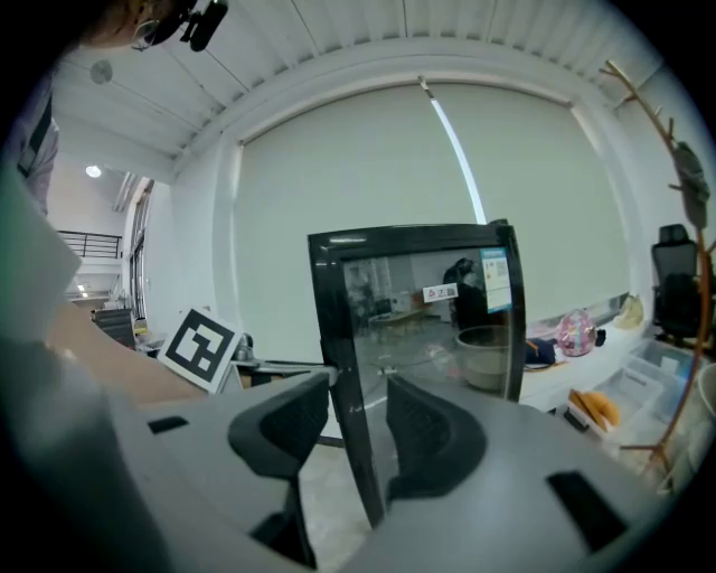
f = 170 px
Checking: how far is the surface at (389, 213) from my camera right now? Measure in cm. 94 cm.
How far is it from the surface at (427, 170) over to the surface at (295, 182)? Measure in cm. 90 cm.
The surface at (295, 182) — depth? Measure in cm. 107 cm.
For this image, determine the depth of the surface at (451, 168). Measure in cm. 84 cm.
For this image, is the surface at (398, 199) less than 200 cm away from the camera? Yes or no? Yes.
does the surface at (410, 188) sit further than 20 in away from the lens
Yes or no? Yes.
